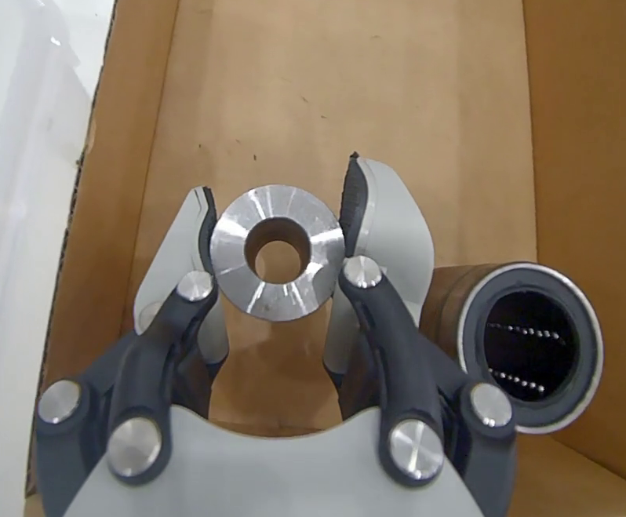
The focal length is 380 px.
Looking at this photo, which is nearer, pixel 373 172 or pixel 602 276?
pixel 373 172

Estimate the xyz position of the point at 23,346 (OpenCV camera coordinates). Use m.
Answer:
(-0.072, 0.022, 0.092)

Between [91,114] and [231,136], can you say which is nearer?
[91,114]

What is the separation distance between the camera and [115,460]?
59mm

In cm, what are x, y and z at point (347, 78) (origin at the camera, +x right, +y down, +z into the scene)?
(1.8, -9.4, 18.6)

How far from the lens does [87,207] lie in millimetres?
114

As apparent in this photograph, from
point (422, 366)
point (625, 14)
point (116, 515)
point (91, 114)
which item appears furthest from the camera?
point (625, 14)

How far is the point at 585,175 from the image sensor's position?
172 millimetres

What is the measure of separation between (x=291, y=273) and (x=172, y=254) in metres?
0.08

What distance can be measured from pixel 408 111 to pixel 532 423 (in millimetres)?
145

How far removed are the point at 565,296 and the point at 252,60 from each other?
0.17 meters

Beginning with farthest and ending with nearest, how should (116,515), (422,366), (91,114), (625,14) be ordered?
(625,14), (91,114), (422,366), (116,515)

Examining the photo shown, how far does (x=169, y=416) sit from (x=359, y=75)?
0.18m

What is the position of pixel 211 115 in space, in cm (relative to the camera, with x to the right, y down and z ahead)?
(-5.2, -7.0, 17.6)

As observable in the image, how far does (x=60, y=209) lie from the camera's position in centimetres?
10.1

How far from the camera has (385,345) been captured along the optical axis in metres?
0.08

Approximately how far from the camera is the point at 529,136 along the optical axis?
0.660 ft

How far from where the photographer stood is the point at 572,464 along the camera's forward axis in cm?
16.8

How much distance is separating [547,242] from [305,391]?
141mm

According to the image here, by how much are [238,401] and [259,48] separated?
17.2 centimetres

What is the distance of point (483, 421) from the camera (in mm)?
73

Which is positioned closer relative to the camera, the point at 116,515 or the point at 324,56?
the point at 116,515

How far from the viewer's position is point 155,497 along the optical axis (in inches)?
2.25
